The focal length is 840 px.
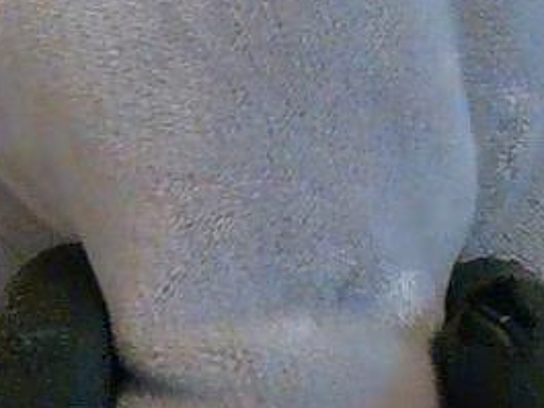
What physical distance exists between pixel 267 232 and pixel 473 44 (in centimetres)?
3.2

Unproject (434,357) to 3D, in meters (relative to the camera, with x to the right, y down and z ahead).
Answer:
(0.016, 0.015, 0.085)

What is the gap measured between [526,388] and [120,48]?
0.05 meters

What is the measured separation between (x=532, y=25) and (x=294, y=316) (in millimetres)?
43

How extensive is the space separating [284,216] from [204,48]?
0.02 metres

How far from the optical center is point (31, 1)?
0.07m

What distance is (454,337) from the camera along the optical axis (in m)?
0.08

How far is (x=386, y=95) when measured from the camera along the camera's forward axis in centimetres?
8.1

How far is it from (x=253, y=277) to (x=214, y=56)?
0.067ft

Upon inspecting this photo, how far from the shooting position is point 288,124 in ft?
0.25

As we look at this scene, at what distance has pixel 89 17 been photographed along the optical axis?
0.237ft

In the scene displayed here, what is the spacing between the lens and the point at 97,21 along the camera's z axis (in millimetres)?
72

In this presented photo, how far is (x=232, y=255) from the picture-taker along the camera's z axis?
78mm

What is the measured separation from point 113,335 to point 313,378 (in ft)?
0.06

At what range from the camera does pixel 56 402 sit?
0.221ft

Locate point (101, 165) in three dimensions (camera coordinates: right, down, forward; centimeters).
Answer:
(-1.5, -0.3, 7.5)

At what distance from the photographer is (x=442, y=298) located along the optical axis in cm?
8.7

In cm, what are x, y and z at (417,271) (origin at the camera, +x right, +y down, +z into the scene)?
(1.4, 0.7, 8.6)
